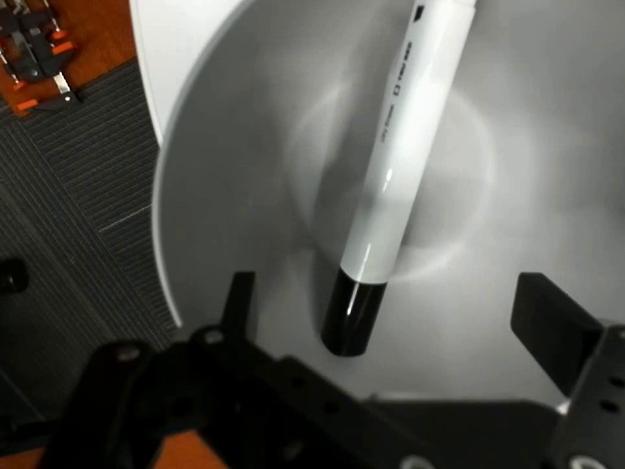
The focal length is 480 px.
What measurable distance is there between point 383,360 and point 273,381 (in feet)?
0.391

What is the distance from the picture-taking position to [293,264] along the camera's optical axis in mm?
201

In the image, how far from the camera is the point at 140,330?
1020mm

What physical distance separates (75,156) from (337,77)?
2.748 ft

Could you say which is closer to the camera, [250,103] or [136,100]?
[250,103]

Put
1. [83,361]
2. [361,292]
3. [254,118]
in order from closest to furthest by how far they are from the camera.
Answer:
1. [254,118]
2. [361,292]
3. [83,361]

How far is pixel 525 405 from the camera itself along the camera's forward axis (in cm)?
9.6

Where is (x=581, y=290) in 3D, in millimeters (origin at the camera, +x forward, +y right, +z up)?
(186, 102, -21)

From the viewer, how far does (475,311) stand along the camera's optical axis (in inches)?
8.23

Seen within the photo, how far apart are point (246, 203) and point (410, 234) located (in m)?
0.079

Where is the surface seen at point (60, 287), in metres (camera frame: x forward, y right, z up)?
(0.968, -0.521, -0.110)

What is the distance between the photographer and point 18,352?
1010 millimetres

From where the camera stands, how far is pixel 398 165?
0.557ft

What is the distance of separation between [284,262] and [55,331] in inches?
38.91

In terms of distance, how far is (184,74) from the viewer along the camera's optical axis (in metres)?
0.180

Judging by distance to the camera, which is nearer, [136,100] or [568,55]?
[568,55]

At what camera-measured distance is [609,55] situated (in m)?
0.157

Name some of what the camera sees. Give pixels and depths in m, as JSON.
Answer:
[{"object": "marker", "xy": [404, 143], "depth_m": 0.167}, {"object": "grey bowl", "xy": [238, 163], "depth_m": 0.165}]
